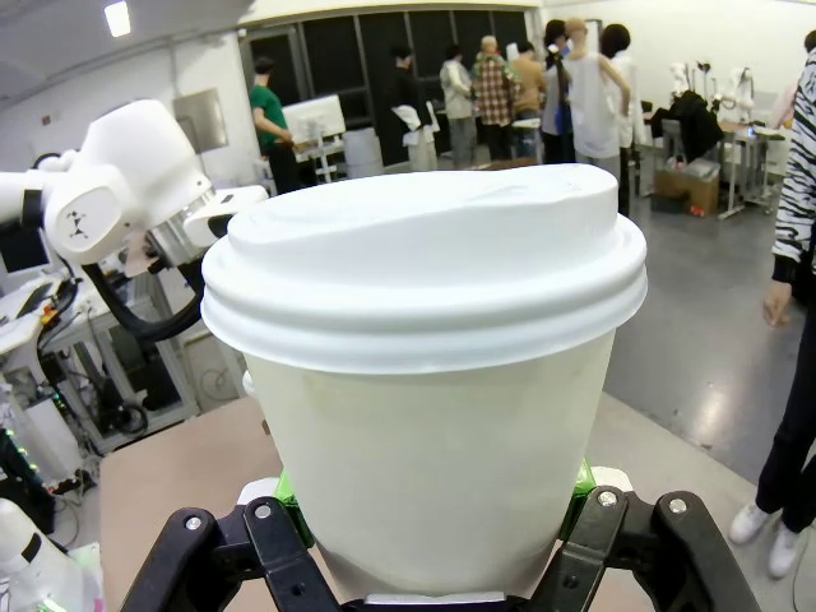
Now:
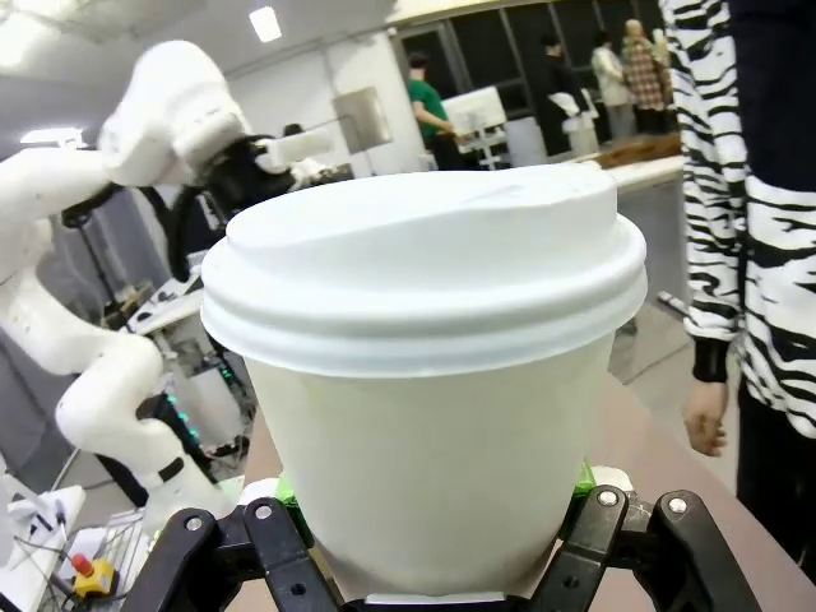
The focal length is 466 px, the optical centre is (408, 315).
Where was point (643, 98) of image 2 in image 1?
[488, 113]
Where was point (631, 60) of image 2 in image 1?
[482, 75]
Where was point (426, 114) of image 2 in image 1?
[266, 121]
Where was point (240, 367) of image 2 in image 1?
[74, 396]
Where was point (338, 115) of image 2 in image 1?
[177, 117]
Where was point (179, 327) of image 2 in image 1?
[11, 355]
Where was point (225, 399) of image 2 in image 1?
[61, 431]
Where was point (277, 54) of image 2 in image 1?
[124, 50]
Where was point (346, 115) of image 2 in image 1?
[185, 117]
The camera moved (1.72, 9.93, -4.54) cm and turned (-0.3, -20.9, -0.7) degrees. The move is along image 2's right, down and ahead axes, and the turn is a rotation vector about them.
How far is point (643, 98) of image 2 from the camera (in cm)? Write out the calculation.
In image 1: (488, 113)
Lens distortion: too large to triangulate
Depth ≈ 394.2 cm
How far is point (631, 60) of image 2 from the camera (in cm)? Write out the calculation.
In image 1: (482, 75)
Lens distortion: too large to triangulate
Depth ≈ 375.7 cm
